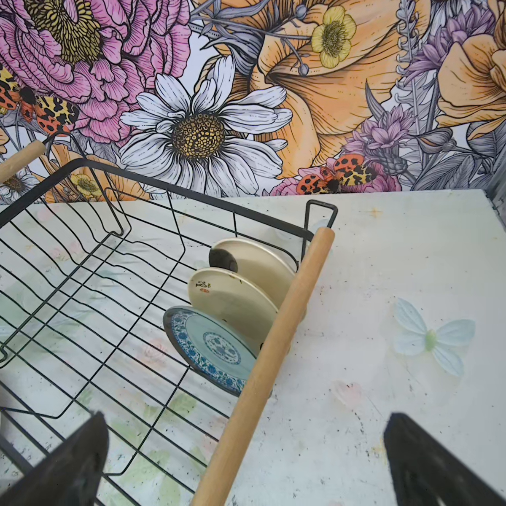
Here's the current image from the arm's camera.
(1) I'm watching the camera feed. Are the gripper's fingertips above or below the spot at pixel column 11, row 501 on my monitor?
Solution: Above.
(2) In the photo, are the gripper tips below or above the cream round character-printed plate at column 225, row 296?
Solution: Below.
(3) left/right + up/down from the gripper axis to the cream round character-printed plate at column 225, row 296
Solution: 0.022 meters left and 0.096 meters down.
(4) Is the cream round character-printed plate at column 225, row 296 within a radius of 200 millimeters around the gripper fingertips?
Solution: No.
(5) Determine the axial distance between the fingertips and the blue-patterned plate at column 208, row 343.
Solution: 0.214 meters.
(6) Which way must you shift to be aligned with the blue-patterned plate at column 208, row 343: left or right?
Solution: Left.
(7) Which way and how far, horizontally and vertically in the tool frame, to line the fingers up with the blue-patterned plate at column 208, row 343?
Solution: 0.044 meters left and 0.149 meters down.
